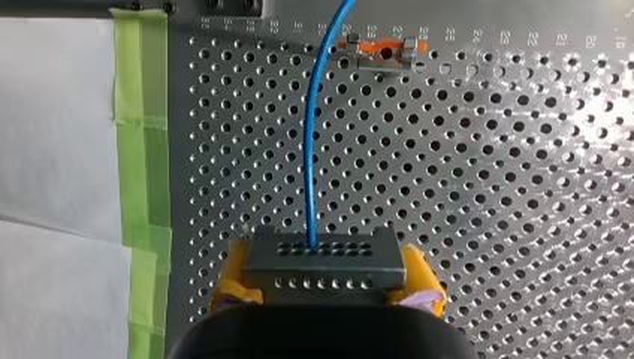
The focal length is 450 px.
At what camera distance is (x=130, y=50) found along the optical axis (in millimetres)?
396

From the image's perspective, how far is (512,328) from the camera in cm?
38.7

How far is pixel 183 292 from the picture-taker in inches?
17.32

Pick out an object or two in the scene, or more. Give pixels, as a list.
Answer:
- small orange-and-metal fitting (382,51)
- connector (325,259)

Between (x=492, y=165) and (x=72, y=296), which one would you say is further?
(x=72, y=296)

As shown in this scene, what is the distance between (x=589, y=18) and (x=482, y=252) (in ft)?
0.631

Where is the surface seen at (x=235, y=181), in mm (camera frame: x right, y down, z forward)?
(-75, -9, 406)

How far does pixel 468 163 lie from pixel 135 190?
0.301 metres

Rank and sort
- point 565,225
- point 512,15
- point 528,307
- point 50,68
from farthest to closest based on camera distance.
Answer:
point 50,68
point 528,307
point 565,225
point 512,15

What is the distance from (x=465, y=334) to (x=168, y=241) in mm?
285

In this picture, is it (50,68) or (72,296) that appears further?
(72,296)

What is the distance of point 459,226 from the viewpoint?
1.235 feet

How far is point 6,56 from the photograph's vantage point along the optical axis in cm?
42.0

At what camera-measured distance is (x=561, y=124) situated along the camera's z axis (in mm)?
345

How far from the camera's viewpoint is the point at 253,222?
1.344 ft

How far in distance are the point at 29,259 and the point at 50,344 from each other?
0.334 feet

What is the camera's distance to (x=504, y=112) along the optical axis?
0.352 meters

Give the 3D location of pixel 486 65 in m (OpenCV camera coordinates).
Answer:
(0.128, -0.097, 0.346)
